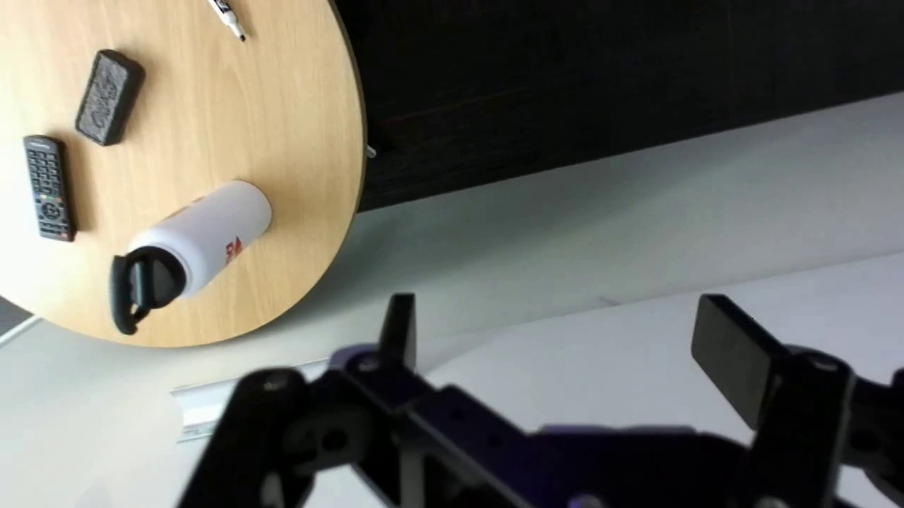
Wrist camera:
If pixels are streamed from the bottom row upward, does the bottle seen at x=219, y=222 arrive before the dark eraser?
yes

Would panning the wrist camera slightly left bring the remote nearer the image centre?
yes

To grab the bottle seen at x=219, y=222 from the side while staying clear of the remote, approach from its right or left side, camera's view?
right

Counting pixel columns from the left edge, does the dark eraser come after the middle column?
no

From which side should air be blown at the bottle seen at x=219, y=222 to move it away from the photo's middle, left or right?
right

